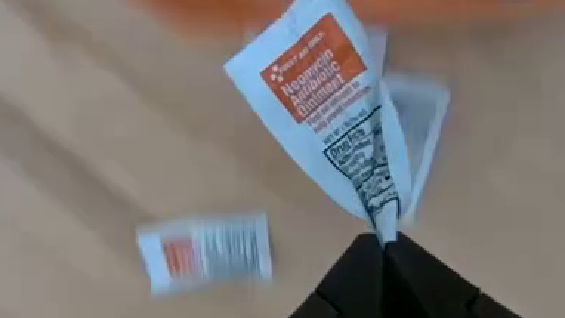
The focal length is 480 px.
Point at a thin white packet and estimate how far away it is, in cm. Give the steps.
Location: (303, 74)
Opposite edges: (291, 156), (384, 88)
Size in the image = √((384 − 291)² + (156 − 88)²) = 115 px
True size ≈ 2.6 cm
Distance from the camera = focal length × true size / size in the image = 480 × 2.6 / 115 = 10.9 cm
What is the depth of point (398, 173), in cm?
10.9
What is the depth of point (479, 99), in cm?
20.8
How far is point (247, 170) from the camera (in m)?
0.219
